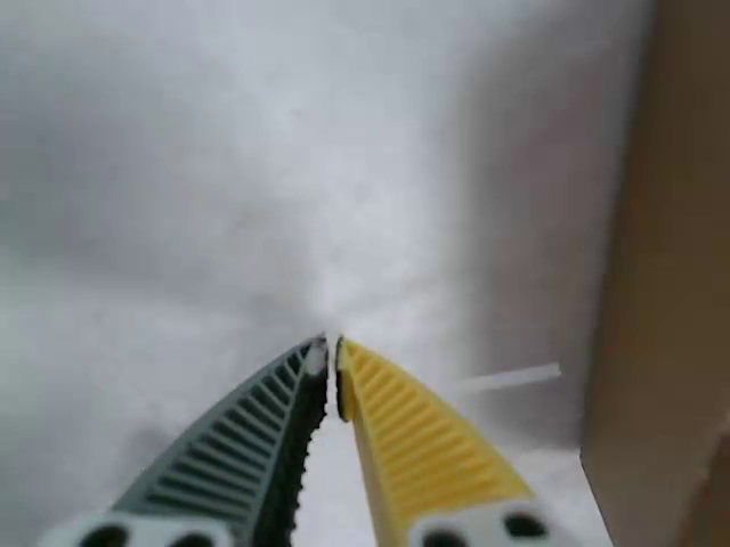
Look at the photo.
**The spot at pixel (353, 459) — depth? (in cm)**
Around 16.5 centimetres.

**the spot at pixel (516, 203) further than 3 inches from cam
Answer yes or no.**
Yes.

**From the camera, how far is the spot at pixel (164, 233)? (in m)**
Around 0.114 metres.

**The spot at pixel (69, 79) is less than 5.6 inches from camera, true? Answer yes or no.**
Yes.

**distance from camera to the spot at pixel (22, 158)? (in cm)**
Around 10.3 centimetres.

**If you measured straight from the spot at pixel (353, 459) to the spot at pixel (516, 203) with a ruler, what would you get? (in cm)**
Around 9.8 centimetres.

